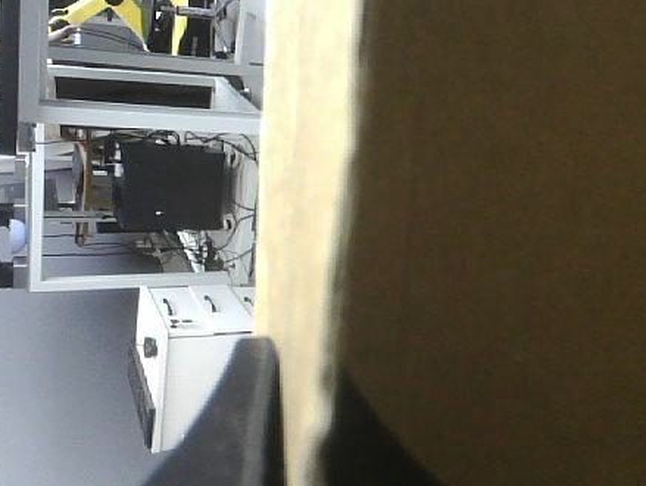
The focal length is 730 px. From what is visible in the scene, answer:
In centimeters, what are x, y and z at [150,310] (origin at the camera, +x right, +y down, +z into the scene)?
(-60.5, 23.6, 254.6)

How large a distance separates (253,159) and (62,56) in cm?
78.6

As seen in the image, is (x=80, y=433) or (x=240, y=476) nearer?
(x=240, y=476)

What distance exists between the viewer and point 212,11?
124.44 inches

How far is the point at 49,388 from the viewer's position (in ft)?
9.062

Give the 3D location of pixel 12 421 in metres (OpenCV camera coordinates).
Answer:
(-1.100, 0.633, 2.578)

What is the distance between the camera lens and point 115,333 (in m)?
3.134

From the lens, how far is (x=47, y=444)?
2.534 metres

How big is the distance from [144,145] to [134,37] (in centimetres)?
93.5

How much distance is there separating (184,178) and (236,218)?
0.876 ft

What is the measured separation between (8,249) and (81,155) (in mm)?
449

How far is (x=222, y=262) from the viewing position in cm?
299.8

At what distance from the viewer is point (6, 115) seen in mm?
1665

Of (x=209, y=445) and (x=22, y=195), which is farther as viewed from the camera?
(x=22, y=195)

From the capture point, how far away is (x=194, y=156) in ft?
8.969

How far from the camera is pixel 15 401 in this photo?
2662 millimetres

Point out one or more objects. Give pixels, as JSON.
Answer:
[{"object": "board", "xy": [549, 175]}]

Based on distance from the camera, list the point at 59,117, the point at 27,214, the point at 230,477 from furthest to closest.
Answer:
the point at 27,214, the point at 59,117, the point at 230,477
